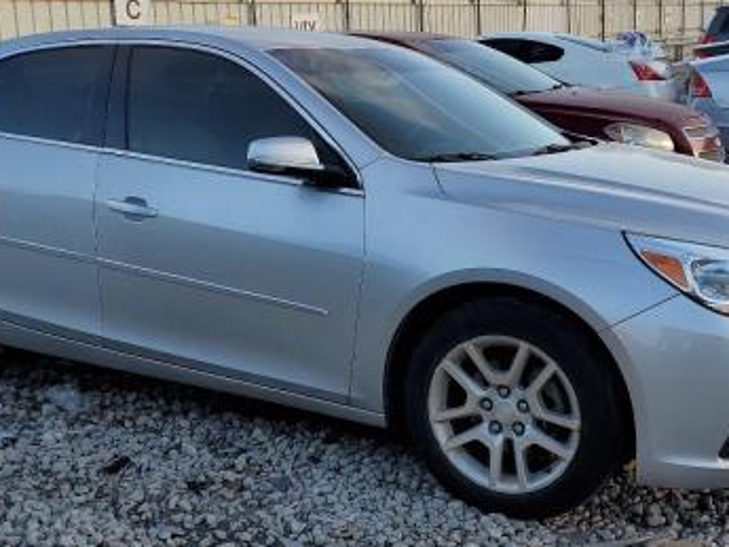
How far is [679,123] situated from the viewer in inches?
330

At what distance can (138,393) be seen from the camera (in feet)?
16.9

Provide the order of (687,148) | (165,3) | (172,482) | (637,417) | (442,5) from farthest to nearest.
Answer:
(442,5) > (165,3) > (687,148) > (172,482) > (637,417)

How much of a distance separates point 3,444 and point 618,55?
9.73m

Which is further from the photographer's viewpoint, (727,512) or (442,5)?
(442,5)

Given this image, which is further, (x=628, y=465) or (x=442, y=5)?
(x=442, y=5)

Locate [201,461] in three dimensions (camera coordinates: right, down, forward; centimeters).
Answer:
(-61, 70, 436)

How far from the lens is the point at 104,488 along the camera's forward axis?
163 inches

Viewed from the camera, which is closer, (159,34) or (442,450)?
(442,450)

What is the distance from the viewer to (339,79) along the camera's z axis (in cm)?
446

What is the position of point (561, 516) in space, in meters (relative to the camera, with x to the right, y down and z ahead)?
(0.63, 0.78, 3.76)

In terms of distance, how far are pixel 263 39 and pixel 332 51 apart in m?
0.29

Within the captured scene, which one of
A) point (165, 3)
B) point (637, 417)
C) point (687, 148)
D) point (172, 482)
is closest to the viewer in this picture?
point (637, 417)

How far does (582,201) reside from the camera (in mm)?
3745

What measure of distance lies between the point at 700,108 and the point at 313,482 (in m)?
8.24

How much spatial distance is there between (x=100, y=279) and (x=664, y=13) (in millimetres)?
36493

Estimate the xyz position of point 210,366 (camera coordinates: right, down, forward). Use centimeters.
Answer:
(-57, 34, 434)

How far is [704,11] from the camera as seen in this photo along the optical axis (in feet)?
139

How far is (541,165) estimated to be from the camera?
418 cm

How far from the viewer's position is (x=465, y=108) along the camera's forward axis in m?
4.75

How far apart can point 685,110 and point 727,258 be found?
218 inches

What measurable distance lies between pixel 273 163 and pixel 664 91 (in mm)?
9684

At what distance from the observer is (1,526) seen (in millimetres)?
3816
